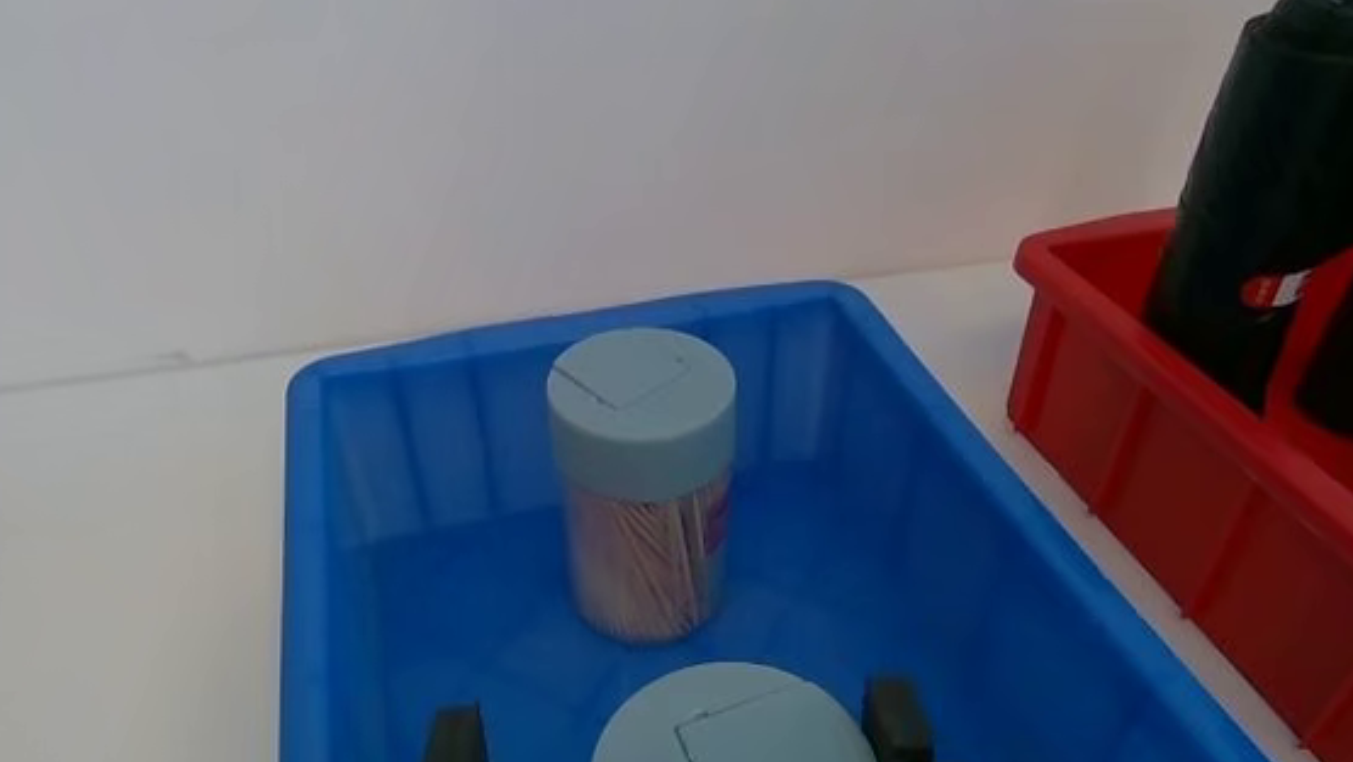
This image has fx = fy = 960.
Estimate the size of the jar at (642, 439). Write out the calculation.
Physical size ≈ 8.7 cm
Opposite edges: (642, 329), (642, 641)
Size in the image = 641 − 329 = 312 px
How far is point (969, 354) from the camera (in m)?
0.397
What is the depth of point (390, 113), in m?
0.348
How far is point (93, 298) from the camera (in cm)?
36.3
